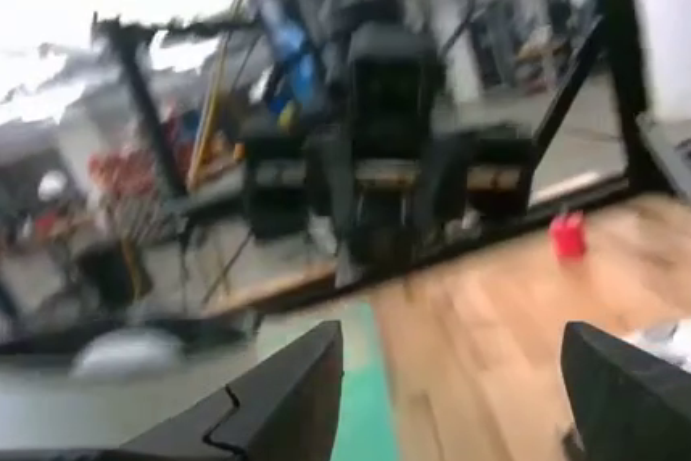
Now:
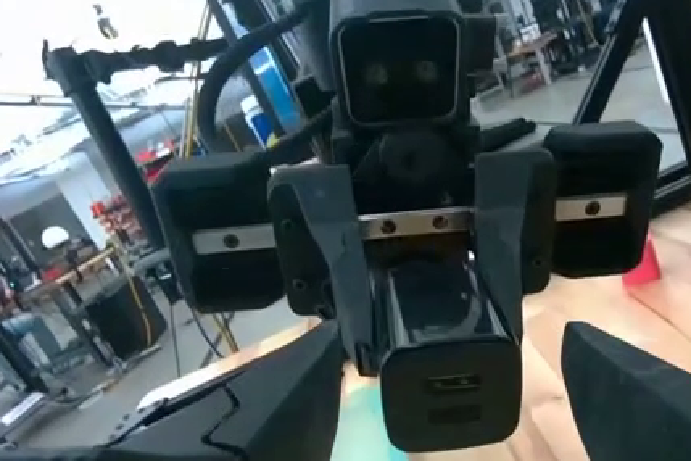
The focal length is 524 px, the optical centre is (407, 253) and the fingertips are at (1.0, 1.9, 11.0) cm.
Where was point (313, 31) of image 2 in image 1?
[340, 50]
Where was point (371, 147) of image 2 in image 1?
[367, 127]
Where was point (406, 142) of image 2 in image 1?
[386, 127]
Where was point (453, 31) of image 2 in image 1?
[418, 69]
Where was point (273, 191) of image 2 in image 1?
[307, 145]
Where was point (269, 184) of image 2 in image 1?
[306, 140]
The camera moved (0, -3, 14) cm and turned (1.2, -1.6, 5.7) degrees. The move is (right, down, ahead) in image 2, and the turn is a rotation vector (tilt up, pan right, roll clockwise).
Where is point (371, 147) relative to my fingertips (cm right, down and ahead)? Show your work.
Match in image 1: (367, 127)
Lens distortion: small
Corrected for the turn = (367, 127) rotated by (-1.2, 1.6, -5.7) degrees = (370, 143)
Parallax in y = 143 - 147 = -4 px, too small to triangulate
Depth by eye: about 20.5 cm
Right of the camera = (x - centre x) * depth / focal length = (371 - 407) * 20.5 / 524 = -1.4 cm
Down from the camera = (y - centre y) * depth / focal length = (147 - 253) * 20.5 / 524 = -4.1 cm
Offset = (right, down, depth) - fingertips = (-1.4, -4.1, 20.5) - (1.0, 1.9, 11.0) = (-2.4, -6.0, 9.5) cm
If I closed now, would that point be between the fingertips? no
